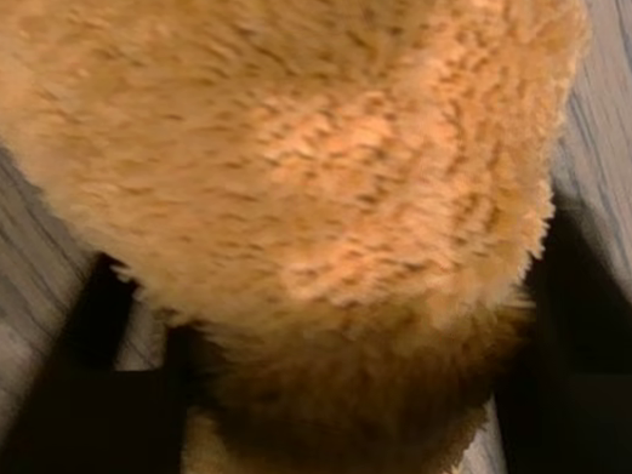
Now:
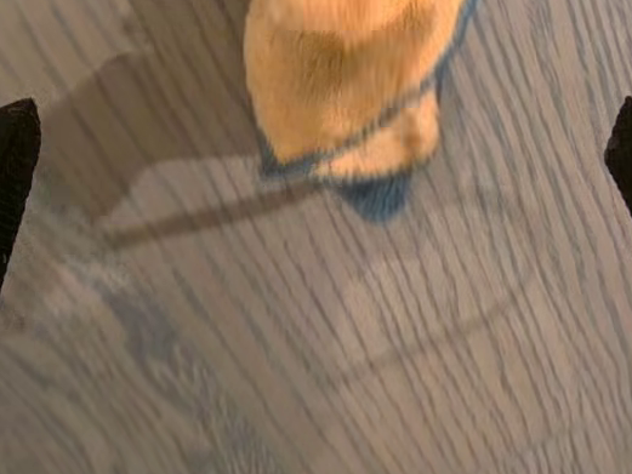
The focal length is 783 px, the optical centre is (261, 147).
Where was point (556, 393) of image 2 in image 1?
out of view
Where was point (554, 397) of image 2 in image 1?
out of view
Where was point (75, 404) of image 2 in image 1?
out of view
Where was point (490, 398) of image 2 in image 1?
out of view
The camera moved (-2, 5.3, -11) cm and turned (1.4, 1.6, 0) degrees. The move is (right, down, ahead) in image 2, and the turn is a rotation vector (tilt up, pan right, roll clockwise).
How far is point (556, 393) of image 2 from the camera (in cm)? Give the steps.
In image 1: out of view, so can't triangulate
Depth: about 35.0 cm
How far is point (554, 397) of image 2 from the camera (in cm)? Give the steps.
In image 1: out of view, so can't triangulate
Depth: about 35.1 cm
